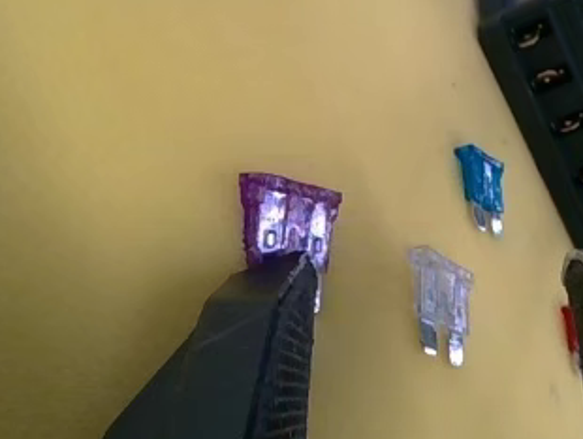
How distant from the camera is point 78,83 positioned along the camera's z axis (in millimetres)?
92

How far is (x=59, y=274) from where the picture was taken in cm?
8.2

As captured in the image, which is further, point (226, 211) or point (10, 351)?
point (226, 211)

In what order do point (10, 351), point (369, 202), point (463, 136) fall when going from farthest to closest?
point (463, 136) > point (369, 202) > point (10, 351)

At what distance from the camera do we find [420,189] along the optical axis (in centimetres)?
15.5

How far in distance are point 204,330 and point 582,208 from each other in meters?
0.180

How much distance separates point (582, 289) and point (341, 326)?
39 mm

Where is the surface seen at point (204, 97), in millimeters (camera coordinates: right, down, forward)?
(-12, -18, 109)

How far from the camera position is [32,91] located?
0.087 metres

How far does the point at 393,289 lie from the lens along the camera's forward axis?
0.133 meters

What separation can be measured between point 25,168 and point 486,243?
0.118 m

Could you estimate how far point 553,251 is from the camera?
0.212m

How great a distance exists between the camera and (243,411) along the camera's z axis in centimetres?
6.3

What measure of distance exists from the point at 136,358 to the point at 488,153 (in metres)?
0.131

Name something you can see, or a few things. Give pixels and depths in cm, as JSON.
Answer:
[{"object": "purple fuse", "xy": [288, 221], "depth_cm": 10.8}]

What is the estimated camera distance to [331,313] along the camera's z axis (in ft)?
0.377

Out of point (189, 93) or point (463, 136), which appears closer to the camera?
point (189, 93)

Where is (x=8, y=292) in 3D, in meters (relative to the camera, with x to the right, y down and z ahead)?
(-0.028, 0.007, 0.077)
